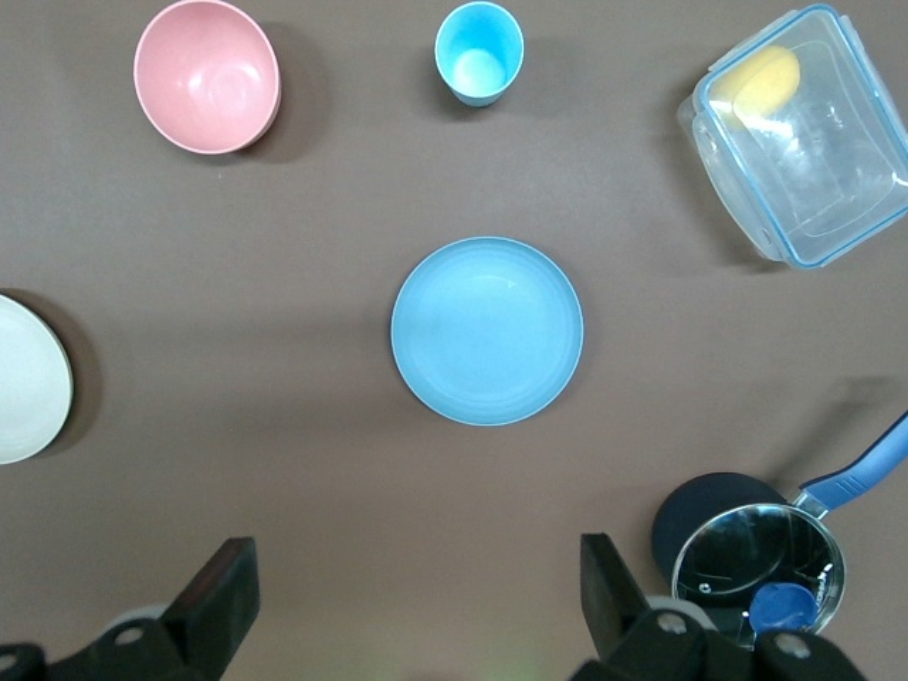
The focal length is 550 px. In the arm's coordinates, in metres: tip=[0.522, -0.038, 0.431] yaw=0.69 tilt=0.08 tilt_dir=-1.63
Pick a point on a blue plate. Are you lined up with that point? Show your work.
Blue plate: pixel (487, 322)
Spot straight below the gripper: (464, 329)
Offset right in the picture: about 0.024 m
Offset up in the picture: about 0.007 m
Picture right, in the arm's axes = (cos(yaw), sin(yaw)) = (cos(0.69), sin(0.69)) = (0.771, 0.637)
Picture up, in the arm's axes = (-sin(yaw), cos(yaw)) = (-0.637, 0.771)
Move = offset right * picture right + offset up * picture up = 0.024 * (0.771, 0.637) + 0.007 * (-0.637, 0.771) = (0.014, 0.021) m
New position = tip + move = (0.522, -0.038) + (0.014, 0.021) = (0.536, -0.017) m
Distance to move = sqrt(0.014^2 + 0.021^2) = 0.025 m
Lined up (within 0.02 m)? 0.025 >= 0.02, so no
